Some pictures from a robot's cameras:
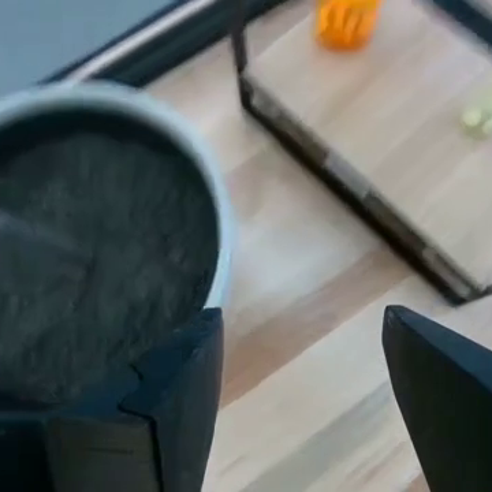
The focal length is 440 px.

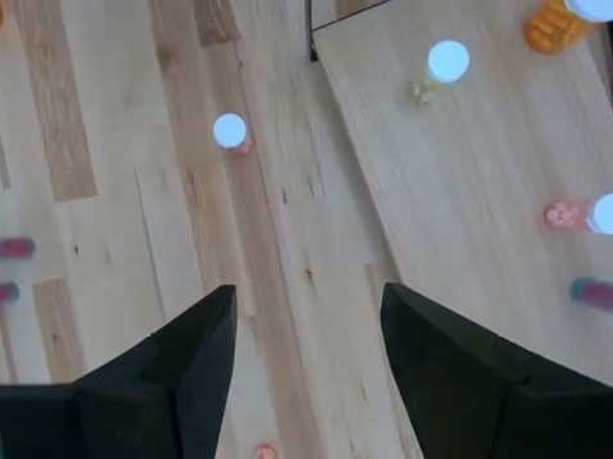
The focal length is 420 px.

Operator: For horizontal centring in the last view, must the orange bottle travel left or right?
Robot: Left.
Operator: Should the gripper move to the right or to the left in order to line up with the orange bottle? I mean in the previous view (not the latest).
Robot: Right.
